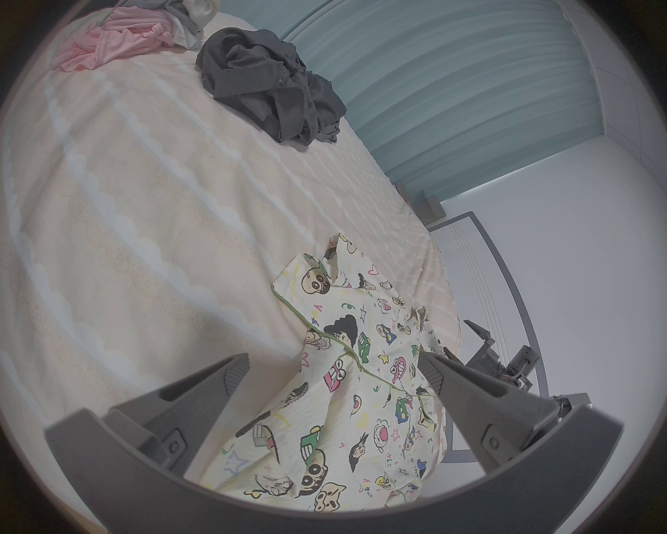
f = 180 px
Pixel <294, 299> vs pixel <427, 122>, which is nearer the lens?
A) pixel <294, 299>
B) pixel <427, 122>
-> A
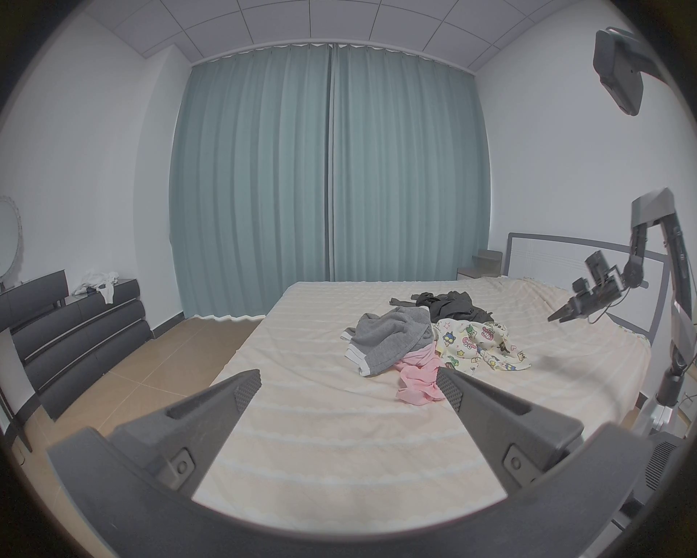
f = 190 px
Pixel <341, 323> vs pixel <439, 195>, which is nearer the lens?
A) pixel <439, 195>
B) pixel <341, 323>
-> B
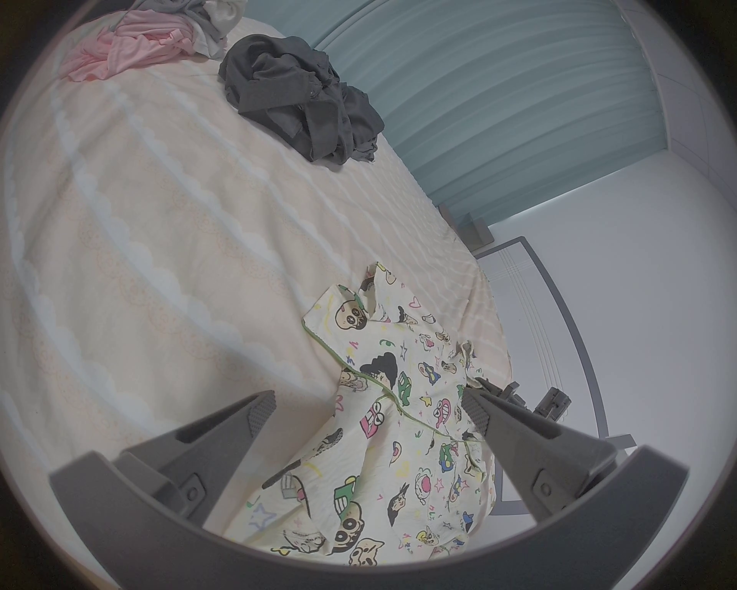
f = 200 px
Pixel <228, 401> vs pixel <460, 341>, which is nearer the lens?
A) pixel <460, 341>
B) pixel <228, 401>
-> B
